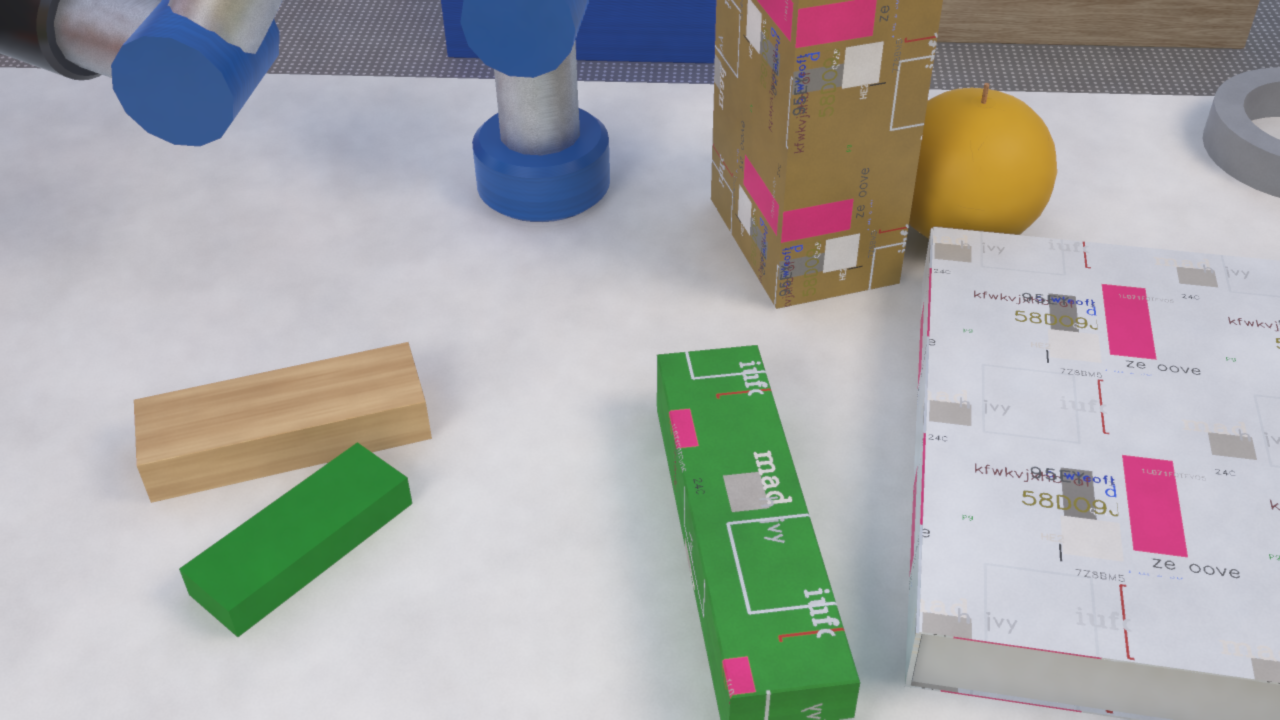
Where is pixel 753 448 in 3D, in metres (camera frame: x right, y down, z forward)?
(0.046, 0.036, 0.528)

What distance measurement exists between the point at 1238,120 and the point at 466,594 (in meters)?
0.506

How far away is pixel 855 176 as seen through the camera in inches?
23.92

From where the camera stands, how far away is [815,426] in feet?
1.926

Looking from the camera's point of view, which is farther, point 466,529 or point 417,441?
point 417,441

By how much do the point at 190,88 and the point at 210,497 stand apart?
0.596 ft

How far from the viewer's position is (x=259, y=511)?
0.531m

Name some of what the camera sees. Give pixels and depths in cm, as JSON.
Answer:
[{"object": "block", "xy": [278, 421], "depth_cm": 56.0}, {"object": "book", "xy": [1097, 478], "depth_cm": 51.6}]

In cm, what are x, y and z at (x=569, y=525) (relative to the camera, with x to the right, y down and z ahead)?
(-2.9, 6.9, 54.5)

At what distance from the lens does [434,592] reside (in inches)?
20.47

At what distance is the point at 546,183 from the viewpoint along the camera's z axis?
685mm

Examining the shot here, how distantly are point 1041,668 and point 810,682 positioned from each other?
88 millimetres

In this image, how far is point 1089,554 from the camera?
1.599 feet

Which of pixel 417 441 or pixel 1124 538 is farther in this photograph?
pixel 417 441

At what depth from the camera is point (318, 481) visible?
543 mm

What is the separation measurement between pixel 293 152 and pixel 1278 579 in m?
0.555

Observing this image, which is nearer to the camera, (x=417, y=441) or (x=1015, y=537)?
(x=1015, y=537)

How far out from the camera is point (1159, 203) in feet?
2.335
